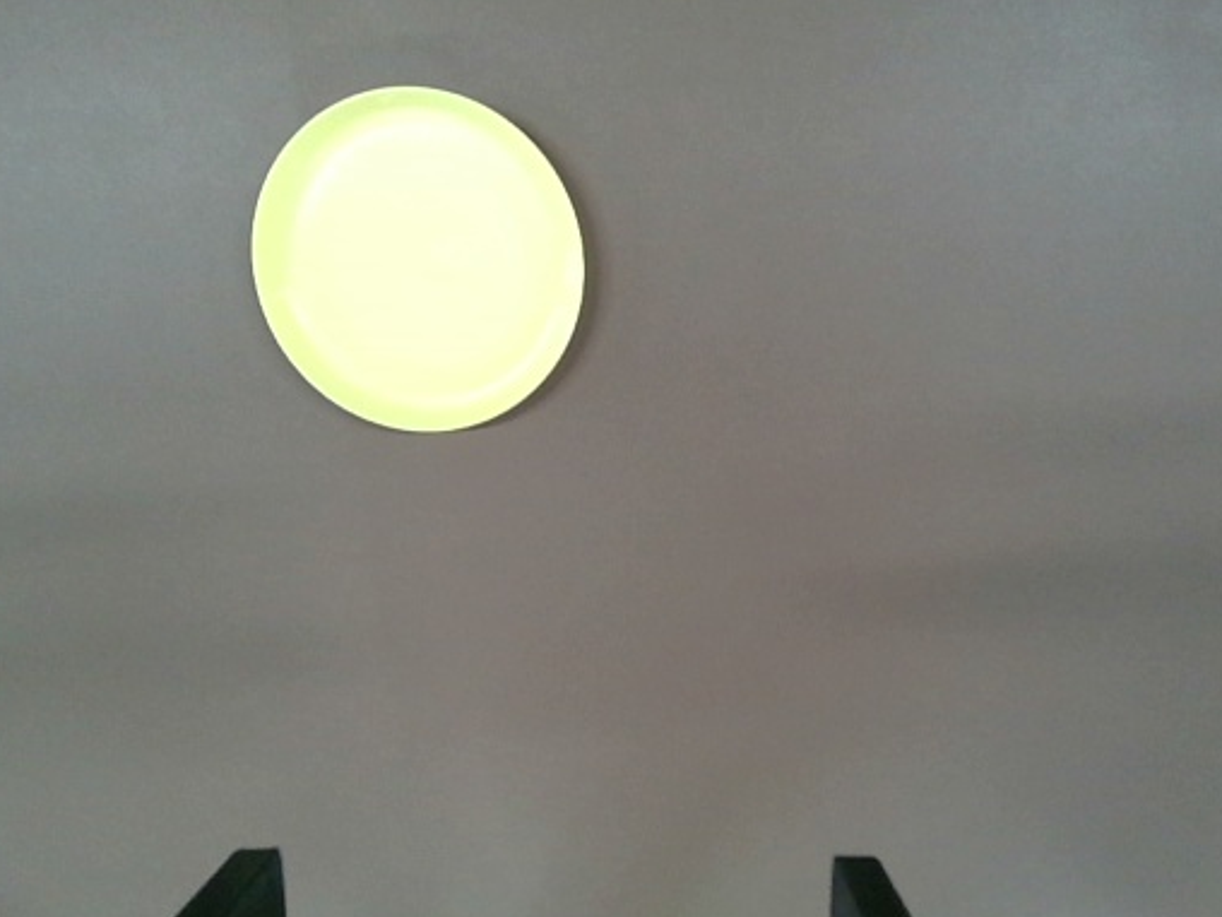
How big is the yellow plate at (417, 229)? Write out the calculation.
True span ≈ 18.6 cm
Opposite edges: (418, 87), (418, 429)
Span in the image = 429 - 87 = 342 px
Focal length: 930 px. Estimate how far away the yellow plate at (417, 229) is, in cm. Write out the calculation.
Distance = focal length · true span / span in the image = 930 · 18.6 / 342 = 50.6 cm
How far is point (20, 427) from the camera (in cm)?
56.7
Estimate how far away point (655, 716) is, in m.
0.623
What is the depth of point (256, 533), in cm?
58.7
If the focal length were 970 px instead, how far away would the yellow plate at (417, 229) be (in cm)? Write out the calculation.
Distance = focal length · true span / span in the image = 970 · 18.6 / 342 = 52.8 cm
